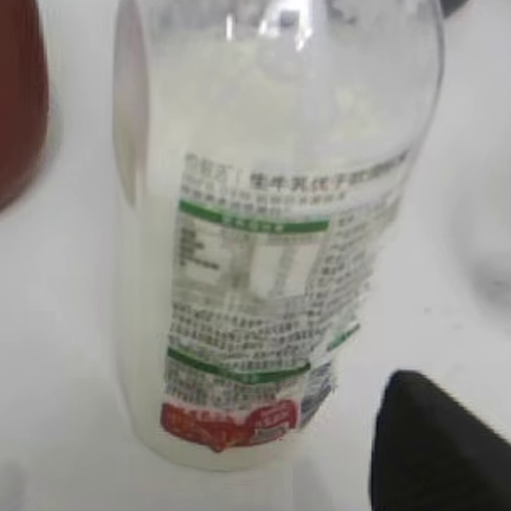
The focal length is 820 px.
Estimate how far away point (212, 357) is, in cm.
15.5
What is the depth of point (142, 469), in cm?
18.7
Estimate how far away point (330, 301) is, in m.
0.147
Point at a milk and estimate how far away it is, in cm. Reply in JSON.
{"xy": [273, 187], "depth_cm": 12.4}
